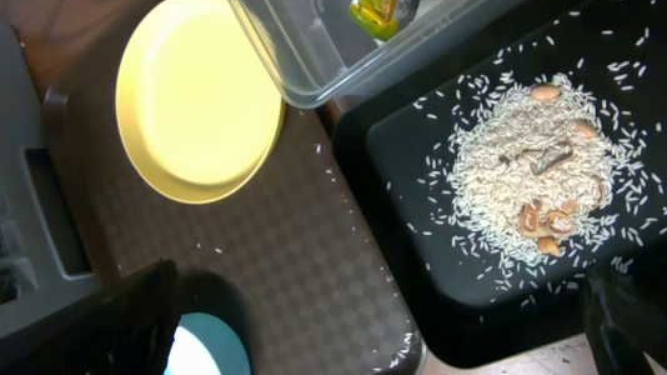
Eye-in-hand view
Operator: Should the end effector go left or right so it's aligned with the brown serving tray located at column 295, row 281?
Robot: Left
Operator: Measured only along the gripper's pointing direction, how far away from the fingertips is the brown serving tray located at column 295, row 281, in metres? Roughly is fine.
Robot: 0.19 metres
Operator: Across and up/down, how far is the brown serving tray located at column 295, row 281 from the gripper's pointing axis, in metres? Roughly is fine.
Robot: Left by 0.07 metres, down by 0.17 metres
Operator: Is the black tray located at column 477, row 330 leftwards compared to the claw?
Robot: No
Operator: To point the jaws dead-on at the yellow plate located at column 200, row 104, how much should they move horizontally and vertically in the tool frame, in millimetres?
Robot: Left by 163 millimetres, down by 46 millimetres
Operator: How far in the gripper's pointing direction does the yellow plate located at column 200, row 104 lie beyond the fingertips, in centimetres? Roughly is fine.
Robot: 28 centimetres
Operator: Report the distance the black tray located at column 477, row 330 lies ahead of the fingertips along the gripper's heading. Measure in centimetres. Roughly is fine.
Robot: 14 centimetres
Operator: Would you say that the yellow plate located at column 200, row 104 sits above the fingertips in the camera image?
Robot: Yes
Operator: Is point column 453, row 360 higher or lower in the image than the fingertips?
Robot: Lower
